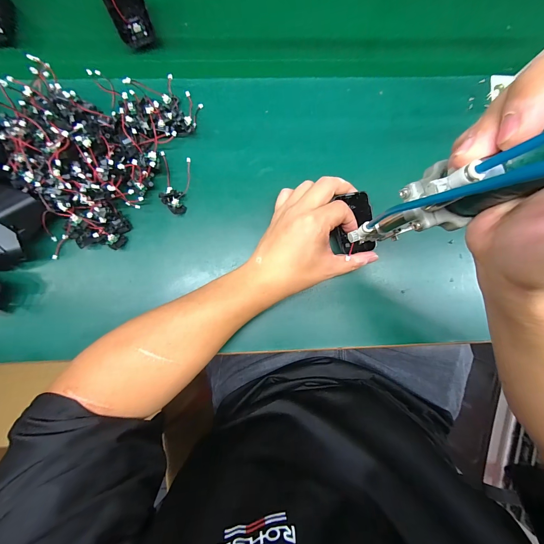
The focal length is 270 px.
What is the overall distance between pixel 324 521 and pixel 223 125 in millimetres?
432

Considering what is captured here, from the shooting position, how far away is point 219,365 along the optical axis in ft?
1.700

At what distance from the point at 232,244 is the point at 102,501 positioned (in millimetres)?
262

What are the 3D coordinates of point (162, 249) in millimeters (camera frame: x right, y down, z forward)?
(-138, -28, 347)

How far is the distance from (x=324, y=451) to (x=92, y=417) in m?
0.229

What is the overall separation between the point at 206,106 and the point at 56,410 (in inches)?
14.31

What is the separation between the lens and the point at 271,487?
25.6 cm

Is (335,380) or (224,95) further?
(335,380)

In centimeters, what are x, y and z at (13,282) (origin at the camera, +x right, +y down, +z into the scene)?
(-30.6, 1.3, 33.2)

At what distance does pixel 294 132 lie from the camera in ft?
1.177

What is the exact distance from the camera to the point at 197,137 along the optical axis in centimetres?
35.0

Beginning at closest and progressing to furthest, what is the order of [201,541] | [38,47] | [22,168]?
[201,541] → [22,168] → [38,47]

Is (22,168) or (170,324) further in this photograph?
(22,168)

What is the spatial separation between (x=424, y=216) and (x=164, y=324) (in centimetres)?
24.6

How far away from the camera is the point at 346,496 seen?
9.43 inches

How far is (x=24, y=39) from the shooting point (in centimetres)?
37.5

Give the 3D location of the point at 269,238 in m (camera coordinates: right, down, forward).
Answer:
(-0.002, -0.036, 0.289)

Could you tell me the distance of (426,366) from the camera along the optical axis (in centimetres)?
44.9

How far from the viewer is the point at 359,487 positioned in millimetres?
244

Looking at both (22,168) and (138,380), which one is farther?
(22,168)

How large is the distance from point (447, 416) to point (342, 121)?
18.88 inches

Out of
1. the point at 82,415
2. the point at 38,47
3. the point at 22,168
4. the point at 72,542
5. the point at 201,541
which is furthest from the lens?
the point at 38,47

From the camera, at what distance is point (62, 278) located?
34.4cm
